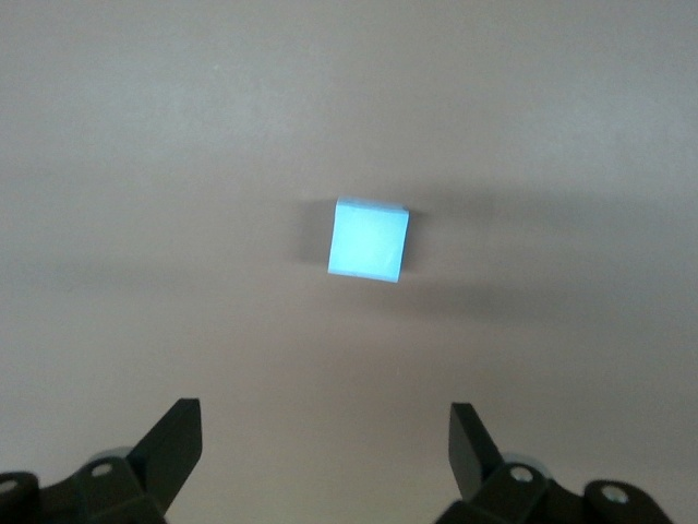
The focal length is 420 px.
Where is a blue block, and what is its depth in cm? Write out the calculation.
Location: (369, 231)
Edge pixels: (333, 234), (404, 244)
Span in pixels = sqrt((404 - 333)**2 + (244 - 234)**2) = 72 px
Actual span ~ 6.0 cm
Depth = focal length * actual span / span in pixels = 420 * 6.0 / 72 = 35.0 cm
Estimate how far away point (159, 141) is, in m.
0.396
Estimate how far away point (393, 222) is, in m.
0.350
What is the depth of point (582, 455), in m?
0.471
